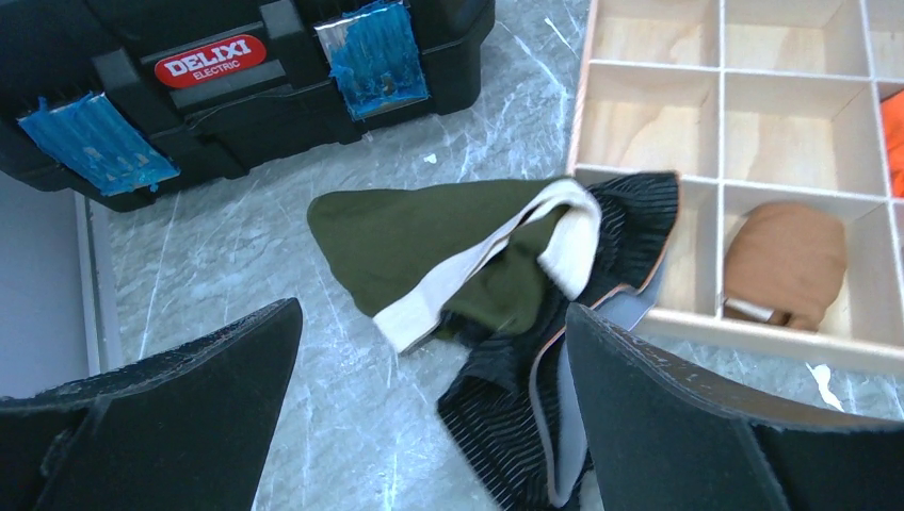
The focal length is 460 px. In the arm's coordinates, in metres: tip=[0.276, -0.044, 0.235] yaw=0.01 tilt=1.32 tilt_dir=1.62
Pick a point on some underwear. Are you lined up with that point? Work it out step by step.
Underwear: pixel (513, 416)
Where the gripper would land if lowered vertically: (473, 389)
Offset right in the picture ≈ 0.024 m
Offset up in the picture ≈ -0.016 m
Picture right, in the arm's axes = (cos(yaw), sin(yaw)) = (cos(0.01), sin(0.01)) = (1.000, 0.010)
Picture up, in the arm's axes = (-sin(yaw), cos(yaw)) = (-0.010, 1.000)
Move = offset right × picture right + offset up × picture up = 0.024 × (1.000, 0.010) + (-0.016) × (-0.010, 1.000) = (0.024, -0.016) m
Target = tip + move = (0.276, -0.044) + (0.024, -0.016) = (0.300, -0.060) m
Distance to move = √(0.024² + (-0.016)²) = 0.029 m
Lined up (within 0.02 m)? 0.029 ≥ 0.02, so no
